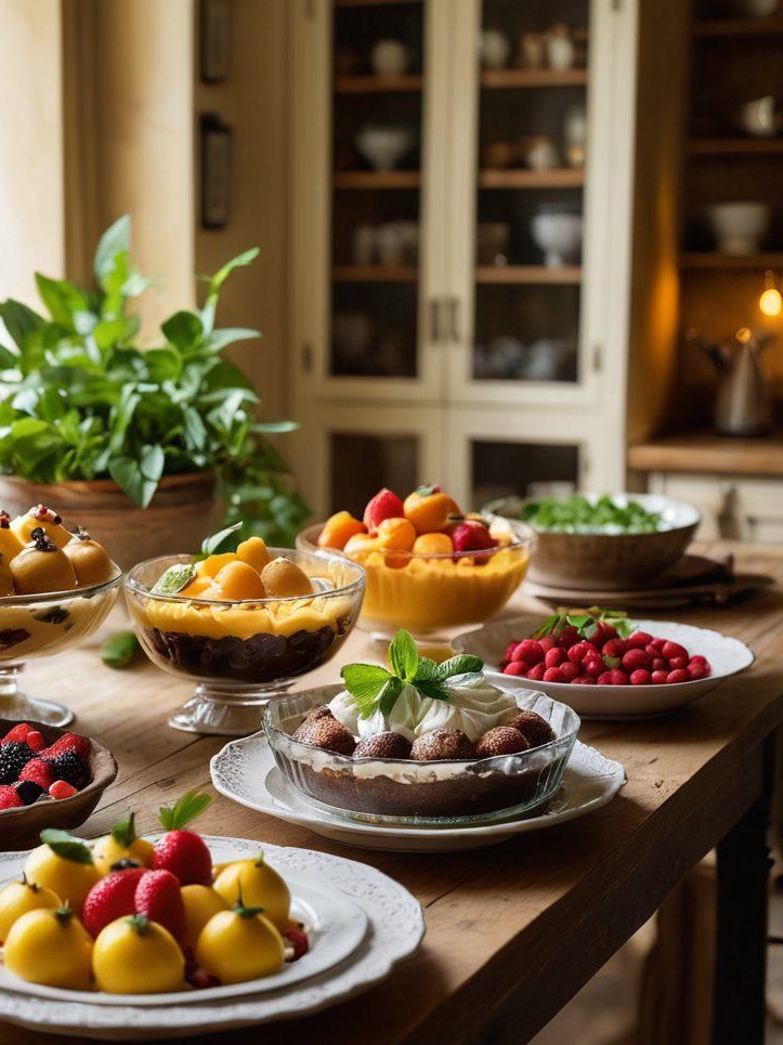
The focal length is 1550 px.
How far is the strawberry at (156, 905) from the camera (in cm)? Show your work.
Opposite edges: (148, 869), (182, 942)
Actual size ~ 4.9 cm
Size in pixels = sqrt((182 - 148)**2 + (942 - 869)**2) = 81 px
Distance = focal length * actual size / size in pixels = 1550 * 4.9 / 81 = 93.8 cm
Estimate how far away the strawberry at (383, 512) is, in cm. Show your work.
Opposite edges: (362, 521), (403, 503)
Actual size ~ 5.3 cm
Size in pixels = sqrt((403 - 362)**2 + (521 - 503)**2) = 45 px
Distance = focal length * actual size / size in pixels = 1550 * 5.3 / 45 = 182.6 cm
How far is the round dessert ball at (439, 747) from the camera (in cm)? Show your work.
Opposite edges: (411, 747), (475, 746)
Actual size ~ 5.0 cm
Size in pixels = sqrt((475 - 411)**2 + (747 - 746)**2) = 64 px
Distance = focal length * actual size / size in pixels = 1550 * 5.0 / 64 = 121.1 cm
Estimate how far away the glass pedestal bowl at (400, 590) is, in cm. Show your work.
Opposite edges: (297, 548), (532, 544)
Actual size ~ 27.2 cm
Size in pixels = sqrt((532 - 297)**2 + (548 - 544)**2) = 235 px
Distance = focal length * actual size / size in pixels = 1550 * 27.2 / 235 = 179.4 cm
